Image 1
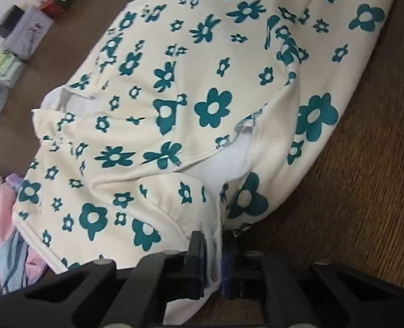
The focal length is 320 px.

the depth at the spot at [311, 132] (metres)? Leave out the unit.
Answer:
0.175
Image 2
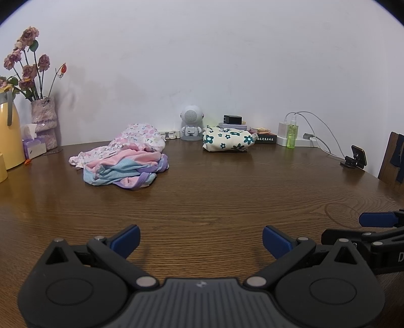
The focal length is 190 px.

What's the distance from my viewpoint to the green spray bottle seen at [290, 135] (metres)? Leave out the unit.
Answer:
0.645
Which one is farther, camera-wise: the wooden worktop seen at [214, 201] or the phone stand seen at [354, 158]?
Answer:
phone stand
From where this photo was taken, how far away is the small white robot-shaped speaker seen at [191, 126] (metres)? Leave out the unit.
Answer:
0.699
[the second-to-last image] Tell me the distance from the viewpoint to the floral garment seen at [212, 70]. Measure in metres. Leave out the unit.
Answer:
0.236
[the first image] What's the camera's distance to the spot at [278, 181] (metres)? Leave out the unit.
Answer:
0.174
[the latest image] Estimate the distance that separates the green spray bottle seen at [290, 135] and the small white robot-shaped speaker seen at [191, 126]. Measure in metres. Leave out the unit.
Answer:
0.385
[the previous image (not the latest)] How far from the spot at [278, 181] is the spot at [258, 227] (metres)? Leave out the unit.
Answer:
0.028
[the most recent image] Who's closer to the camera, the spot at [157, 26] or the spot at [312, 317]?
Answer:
spot at [312, 317]
